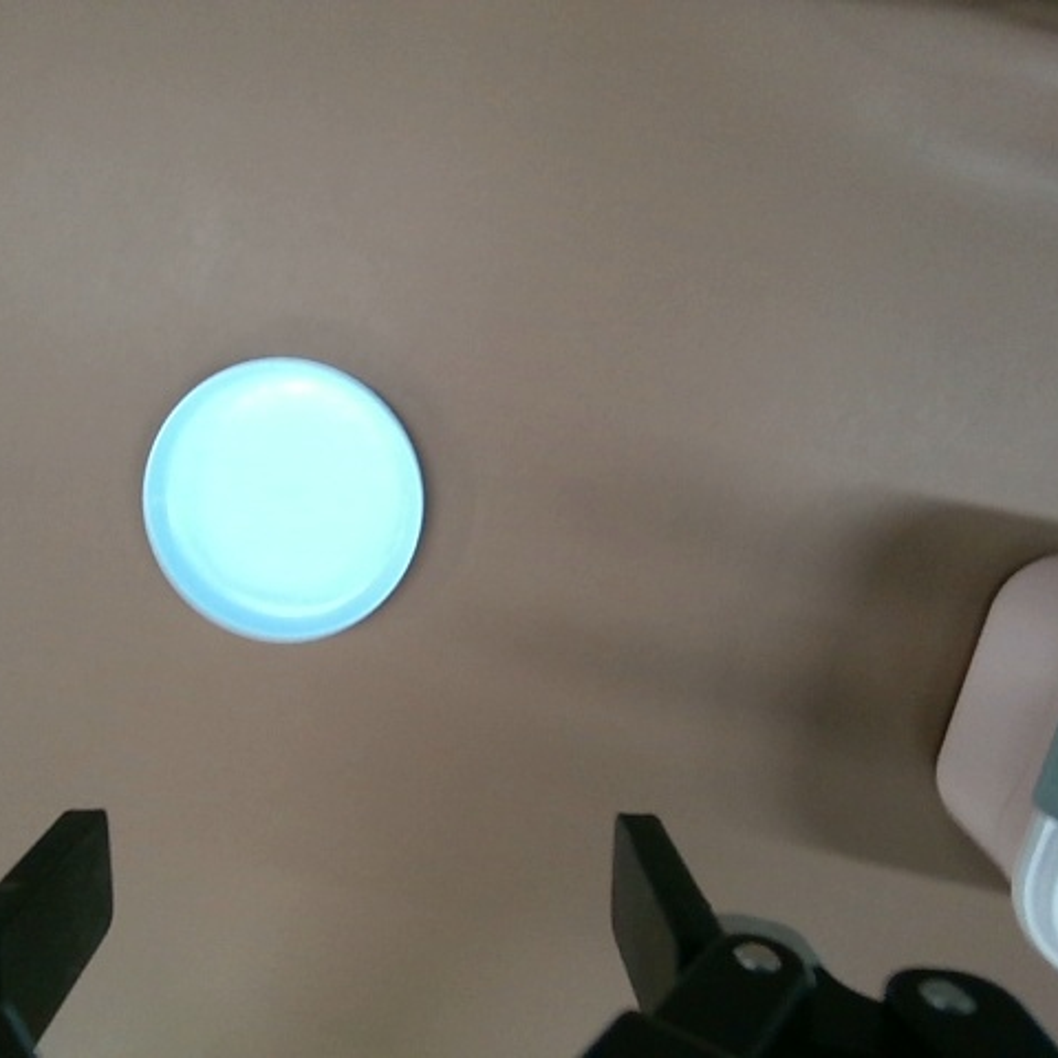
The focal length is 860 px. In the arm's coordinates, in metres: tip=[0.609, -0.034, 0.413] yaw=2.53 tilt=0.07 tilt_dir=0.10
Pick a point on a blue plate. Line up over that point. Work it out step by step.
Blue plate: at (283, 483)
Where the gripper would land: (433, 547)
Offset right in the image ≈ -0.099 m
Offset up in the image ≈ 0.045 m
Image right, in the arm's axes = (cos(yaw), sin(yaw)) = (cos(2.53), sin(2.53)) = (-0.819, 0.574)
Image up, in the arm's axes = (-sin(yaw), cos(yaw)) = (-0.574, -0.819)
Move = offset right × image right + offset up × image up = -0.099 × (-0.819, 0.574) + 0.045 × (-0.574, -0.819) = (0.055, -0.094) m
Goal = tip + move = (0.609, -0.034) + (0.055, -0.094) = (0.664, -0.128) m
Length of the move = √(0.055² + (-0.094)²) = 0.109 m
Lined up already (within 0.02 m)? 0.109 ≥ 0.02, so no
